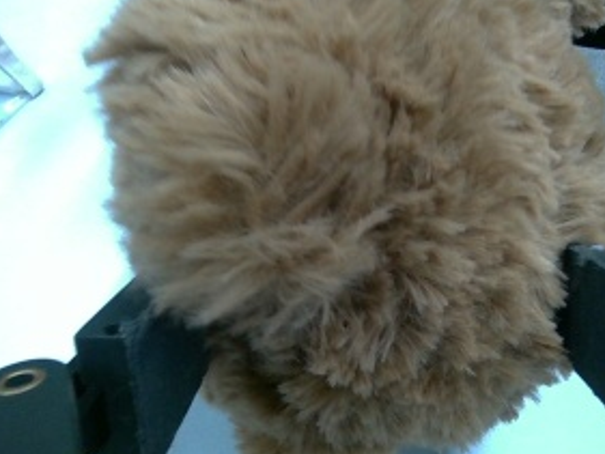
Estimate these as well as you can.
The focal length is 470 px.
What's the straight distance from the surface at x=597, y=444 over to the plush bear seen at x=354, y=196? Reply in plain English. -> That's roughly 0.142 m.
Say the depth of the plush bear seen at x=354, y=196. Reply in plain English. -> 0.069 m from the camera.
Find the distance between the surface at x=110, y=61 and the camera. Reply in plain English. -> Maybe 0.076 m.
How far is the surface at x=199, y=224 away from the surface at x=545, y=117? Reply in plain English. -> ~0.063 m
